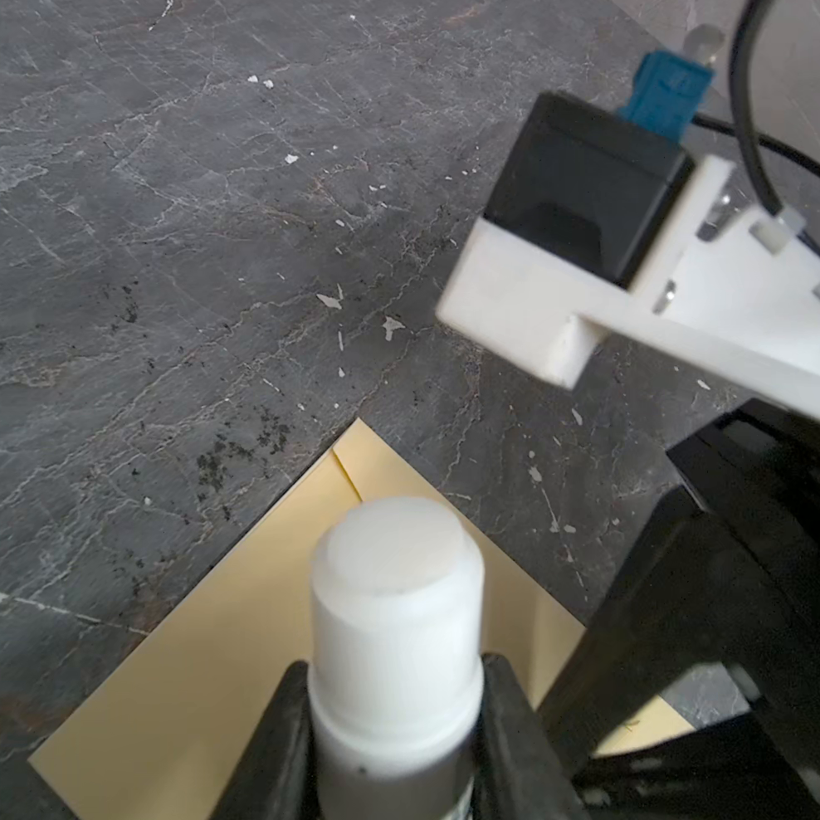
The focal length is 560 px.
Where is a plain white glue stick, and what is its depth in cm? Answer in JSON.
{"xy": [396, 565], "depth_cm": 6.8}
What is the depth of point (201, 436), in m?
0.160
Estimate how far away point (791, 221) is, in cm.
10.6
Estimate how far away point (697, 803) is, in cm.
11.6
